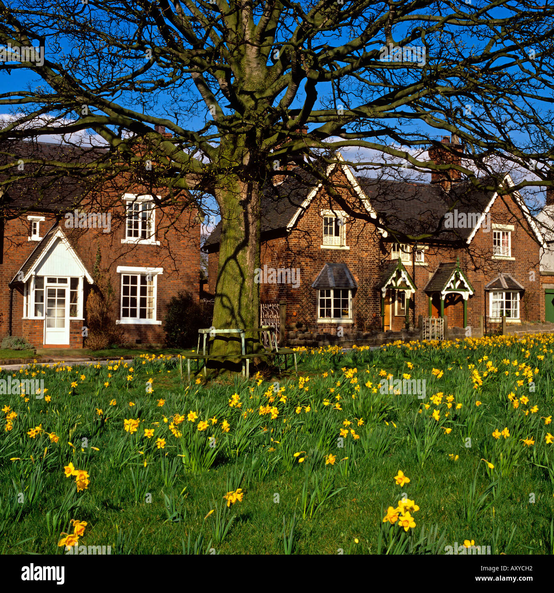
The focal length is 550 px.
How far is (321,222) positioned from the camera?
89.8 ft

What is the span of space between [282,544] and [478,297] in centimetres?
2998

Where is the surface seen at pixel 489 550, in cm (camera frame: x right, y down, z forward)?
(125, 149, 325)

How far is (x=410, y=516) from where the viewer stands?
3.06 metres

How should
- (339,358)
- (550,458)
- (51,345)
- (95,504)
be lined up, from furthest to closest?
(51,345) → (339,358) → (550,458) → (95,504)

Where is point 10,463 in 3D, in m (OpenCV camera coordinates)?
(-2.32, 1.45, 4.81)

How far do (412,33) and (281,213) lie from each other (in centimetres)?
1708

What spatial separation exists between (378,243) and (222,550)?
26287mm

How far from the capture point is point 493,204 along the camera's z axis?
102 ft

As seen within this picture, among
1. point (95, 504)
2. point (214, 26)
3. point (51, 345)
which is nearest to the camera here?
point (95, 504)

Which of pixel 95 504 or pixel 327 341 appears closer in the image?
pixel 95 504

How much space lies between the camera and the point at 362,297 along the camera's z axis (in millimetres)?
27781

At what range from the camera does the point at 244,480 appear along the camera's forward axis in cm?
439

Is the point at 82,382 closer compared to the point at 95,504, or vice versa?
the point at 95,504

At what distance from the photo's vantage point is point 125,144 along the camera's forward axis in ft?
32.6

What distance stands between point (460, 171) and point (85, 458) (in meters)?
8.02

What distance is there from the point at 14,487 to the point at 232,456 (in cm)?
179

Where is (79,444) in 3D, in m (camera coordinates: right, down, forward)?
(-1.90, 1.43, 5.36)

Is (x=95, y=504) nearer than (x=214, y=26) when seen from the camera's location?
Yes

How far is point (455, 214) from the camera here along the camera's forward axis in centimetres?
2709

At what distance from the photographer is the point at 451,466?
16.1ft

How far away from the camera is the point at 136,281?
2555cm

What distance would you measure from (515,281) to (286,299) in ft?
47.6
